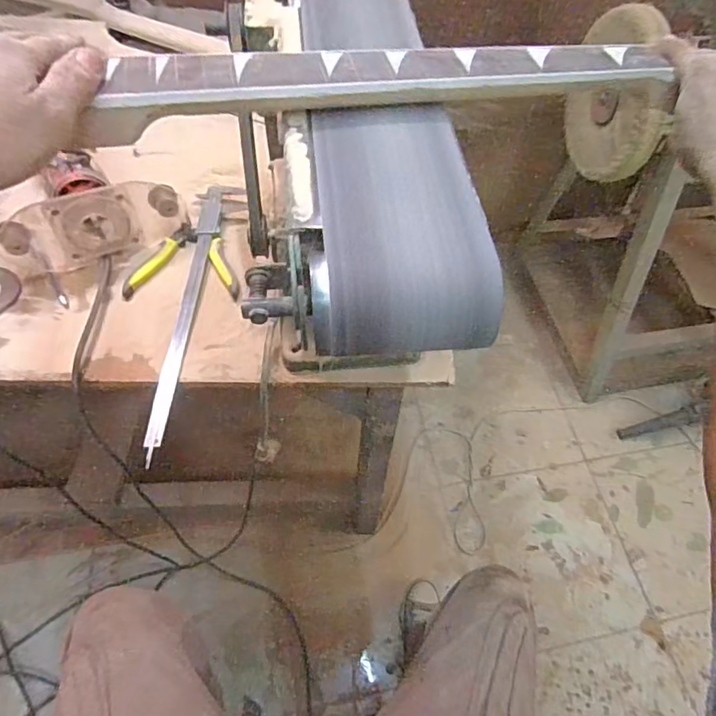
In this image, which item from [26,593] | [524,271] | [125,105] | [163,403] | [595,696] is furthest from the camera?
[524,271]

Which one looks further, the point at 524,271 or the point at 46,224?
the point at 524,271

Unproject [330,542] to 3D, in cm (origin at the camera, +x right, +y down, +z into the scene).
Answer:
(-5.9, 43.5, 116.3)

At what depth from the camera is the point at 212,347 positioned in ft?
1.933

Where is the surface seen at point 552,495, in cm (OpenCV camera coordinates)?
(49.2, 34.9, 122.6)

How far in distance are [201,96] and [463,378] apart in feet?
4.367

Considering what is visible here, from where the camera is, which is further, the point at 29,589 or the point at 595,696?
the point at 29,589

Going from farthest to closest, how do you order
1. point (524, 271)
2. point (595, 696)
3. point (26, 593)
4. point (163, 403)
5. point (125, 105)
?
1. point (524, 271)
2. point (26, 593)
3. point (595, 696)
4. point (163, 403)
5. point (125, 105)

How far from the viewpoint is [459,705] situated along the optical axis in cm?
52.8

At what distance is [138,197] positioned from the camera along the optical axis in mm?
641

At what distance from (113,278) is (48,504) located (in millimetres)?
763

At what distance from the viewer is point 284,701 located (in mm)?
960

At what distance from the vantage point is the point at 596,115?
92.2 centimetres

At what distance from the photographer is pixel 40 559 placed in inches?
43.73

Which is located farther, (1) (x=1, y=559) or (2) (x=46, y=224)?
(1) (x=1, y=559)

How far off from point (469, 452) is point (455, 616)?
68.3 cm

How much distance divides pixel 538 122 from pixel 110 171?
1.158m

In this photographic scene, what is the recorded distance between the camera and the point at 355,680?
3.266 ft

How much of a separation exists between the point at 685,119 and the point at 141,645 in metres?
0.751

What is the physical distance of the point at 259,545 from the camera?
114.1cm

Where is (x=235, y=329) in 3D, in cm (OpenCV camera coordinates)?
(-14.0, -3.0, 60.4)

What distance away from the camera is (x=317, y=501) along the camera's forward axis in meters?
1.200

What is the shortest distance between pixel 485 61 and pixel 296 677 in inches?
42.34
